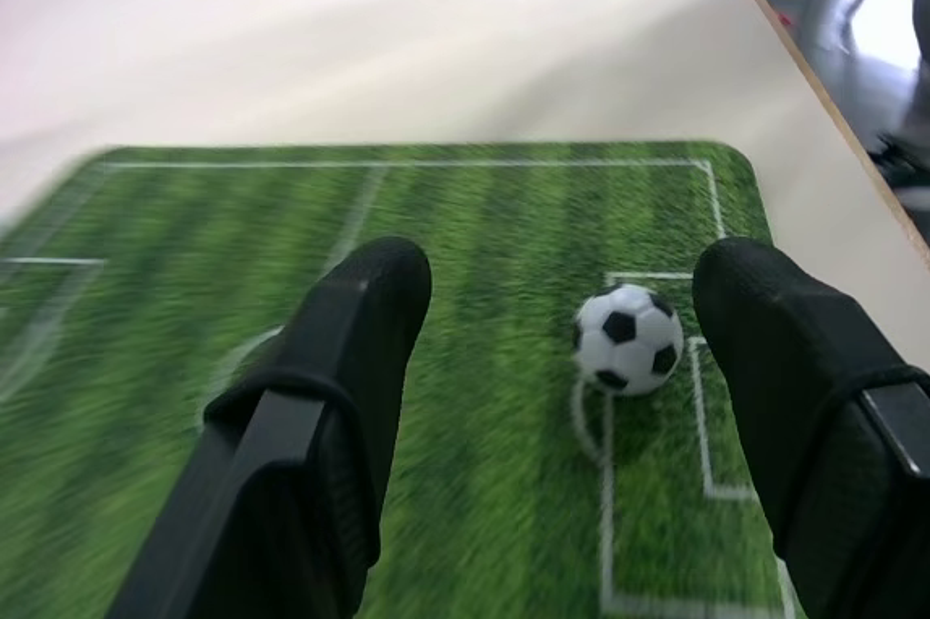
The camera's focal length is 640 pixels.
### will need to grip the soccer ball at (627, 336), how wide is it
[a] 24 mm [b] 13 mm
[a]

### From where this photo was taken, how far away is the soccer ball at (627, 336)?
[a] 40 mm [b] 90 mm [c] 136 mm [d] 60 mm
[c]

